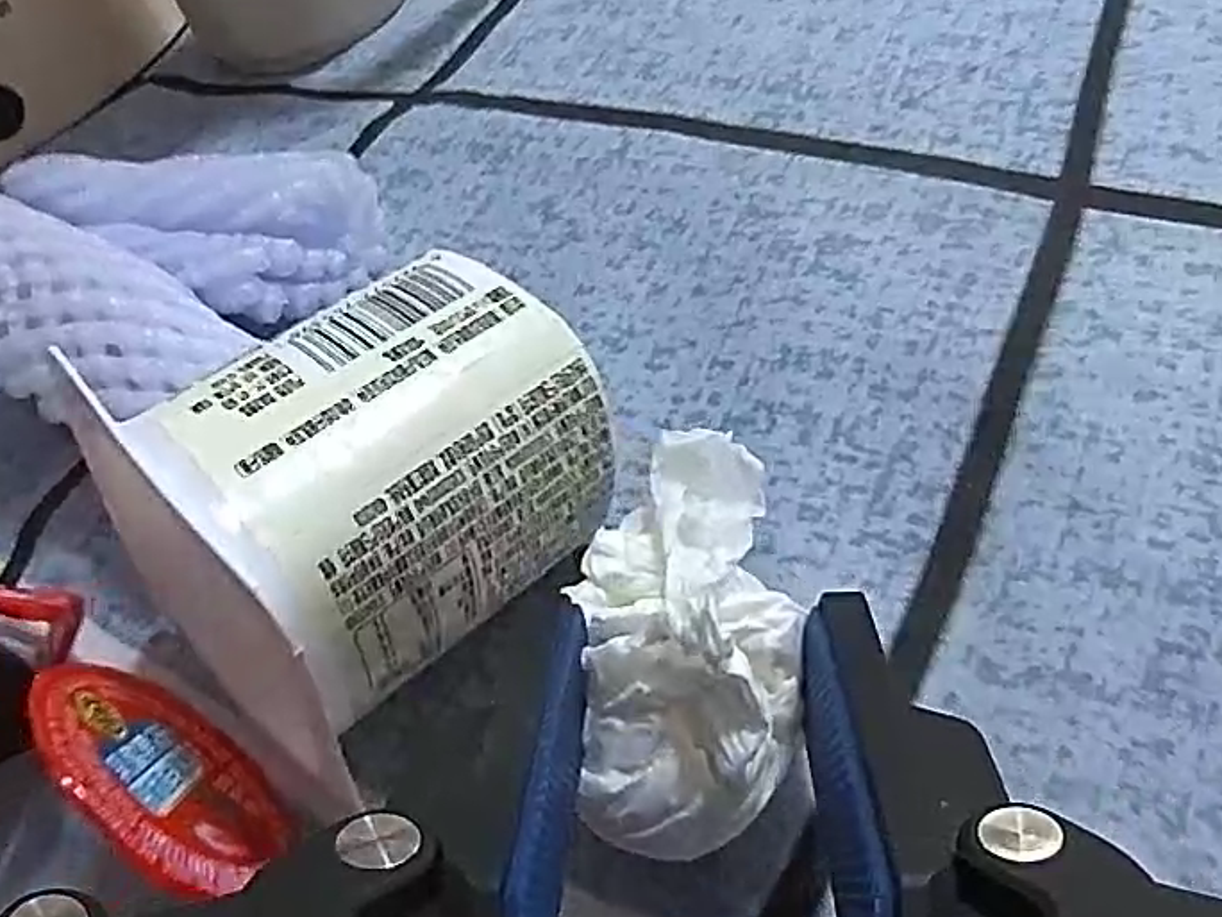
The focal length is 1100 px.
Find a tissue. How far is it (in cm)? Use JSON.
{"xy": [695, 644], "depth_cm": 11.1}
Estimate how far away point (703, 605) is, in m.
0.11
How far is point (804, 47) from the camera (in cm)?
25.2
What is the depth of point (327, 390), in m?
0.13
